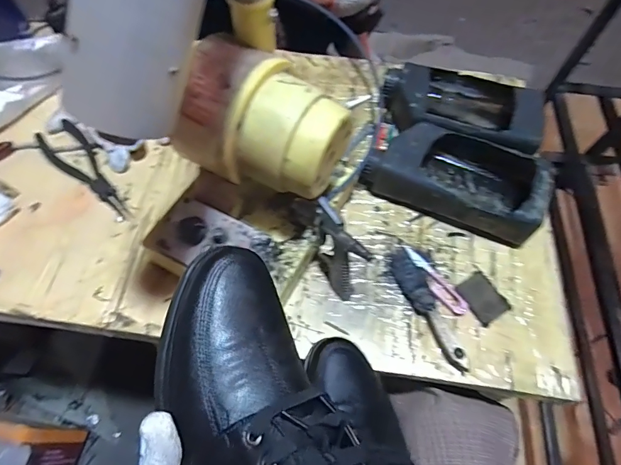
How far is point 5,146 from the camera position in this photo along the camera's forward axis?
0.553 metres

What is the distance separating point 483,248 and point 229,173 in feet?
1.106

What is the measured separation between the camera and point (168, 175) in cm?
55.2

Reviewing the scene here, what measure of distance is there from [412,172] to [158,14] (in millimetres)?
354

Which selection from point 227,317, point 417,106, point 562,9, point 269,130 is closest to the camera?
point 227,317

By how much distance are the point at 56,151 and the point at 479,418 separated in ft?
2.088

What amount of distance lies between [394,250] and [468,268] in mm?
93

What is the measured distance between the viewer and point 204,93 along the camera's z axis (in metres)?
0.332

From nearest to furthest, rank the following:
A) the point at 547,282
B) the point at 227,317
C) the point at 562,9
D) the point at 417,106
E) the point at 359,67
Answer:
the point at 227,317
the point at 547,282
the point at 417,106
the point at 359,67
the point at 562,9

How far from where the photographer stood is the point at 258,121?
334 millimetres

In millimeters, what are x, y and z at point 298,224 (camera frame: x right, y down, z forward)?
(-13, -10, 453)

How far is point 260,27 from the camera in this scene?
0.340 m

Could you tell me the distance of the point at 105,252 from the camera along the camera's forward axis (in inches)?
19.38

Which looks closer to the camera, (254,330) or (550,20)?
(254,330)

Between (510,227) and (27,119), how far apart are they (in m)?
0.688

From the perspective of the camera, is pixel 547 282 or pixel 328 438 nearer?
pixel 328 438

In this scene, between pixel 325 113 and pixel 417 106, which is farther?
pixel 417 106

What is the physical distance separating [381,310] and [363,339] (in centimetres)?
4.1

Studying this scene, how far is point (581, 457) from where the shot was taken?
0.818 metres

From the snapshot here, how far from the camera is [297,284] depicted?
47.5cm

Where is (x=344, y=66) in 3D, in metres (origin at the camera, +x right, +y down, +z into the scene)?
(0.058, -0.279, 0.669)

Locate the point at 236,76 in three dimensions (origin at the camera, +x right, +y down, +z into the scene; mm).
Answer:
(-61, -129, 328)

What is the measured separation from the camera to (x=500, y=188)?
0.552 metres
